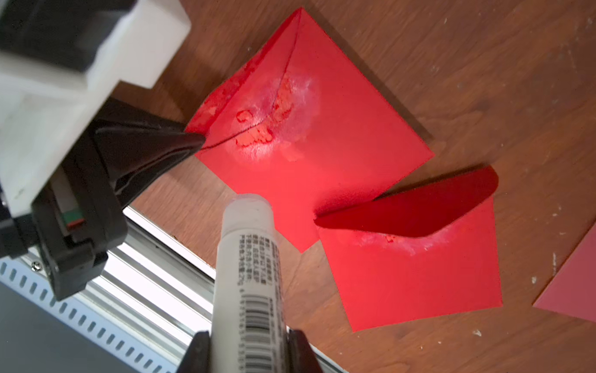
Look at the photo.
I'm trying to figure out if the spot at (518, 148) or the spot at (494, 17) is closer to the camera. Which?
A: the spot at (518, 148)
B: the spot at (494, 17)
B: the spot at (494, 17)
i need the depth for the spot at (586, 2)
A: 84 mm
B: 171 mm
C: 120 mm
B: 171 mm
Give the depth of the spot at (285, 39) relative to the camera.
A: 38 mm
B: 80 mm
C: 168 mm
C: 168 mm
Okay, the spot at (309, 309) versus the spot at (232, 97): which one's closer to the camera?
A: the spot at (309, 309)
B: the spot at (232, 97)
B: the spot at (232, 97)
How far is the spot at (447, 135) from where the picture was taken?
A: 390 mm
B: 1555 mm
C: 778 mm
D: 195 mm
D: 195 mm
